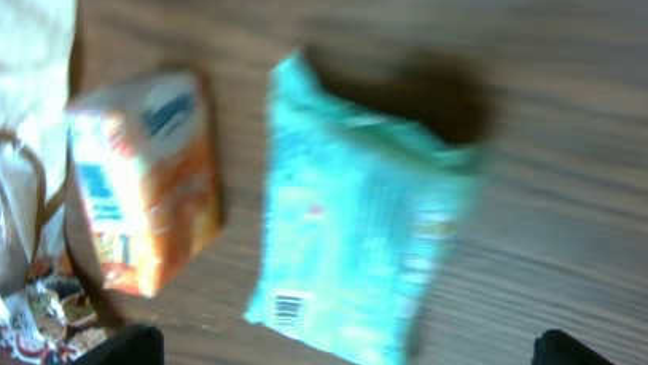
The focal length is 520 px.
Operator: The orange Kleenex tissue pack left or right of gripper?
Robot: Left
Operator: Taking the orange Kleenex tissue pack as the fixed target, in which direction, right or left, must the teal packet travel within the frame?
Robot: Left
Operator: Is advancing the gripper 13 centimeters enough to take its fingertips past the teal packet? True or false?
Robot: True
